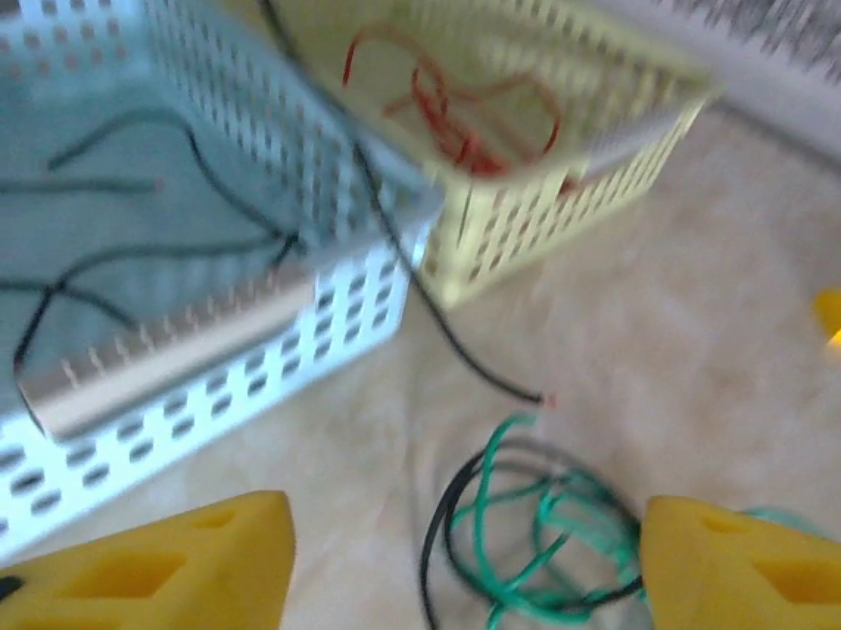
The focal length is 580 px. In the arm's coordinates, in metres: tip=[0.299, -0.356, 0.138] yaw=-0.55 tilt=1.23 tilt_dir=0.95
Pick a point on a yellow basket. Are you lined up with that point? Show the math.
Yellow basket: at (489, 21)
Spot straight below the gripper: below the image
Offset right in the image ≈ 0.029 m
Offset up in the image ≈ 0.413 m
Image right, in the arm's axes = (cos(yaw), sin(yaw)) = (cos(-0.55), sin(-0.55)) = (0.853, -0.523)
Image up, in the arm's axes = (-sin(yaw), cos(yaw)) = (0.523, 0.853)
Move = offset right * image right + offset up * image up = 0.029 * (0.853, -0.523) + 0.413 * (0.523, 0.853) = (0.241, 0.337) m
New position = tip + move = (0.299, -0.356) + (0.241, 0.337) = (0.540, -0.019) m
Distance to move = sqrt(0.241^2 + 0.337^2) = 0.414 m
Lined up (within 0.02 m)? 0.414 >= 0.02, so no
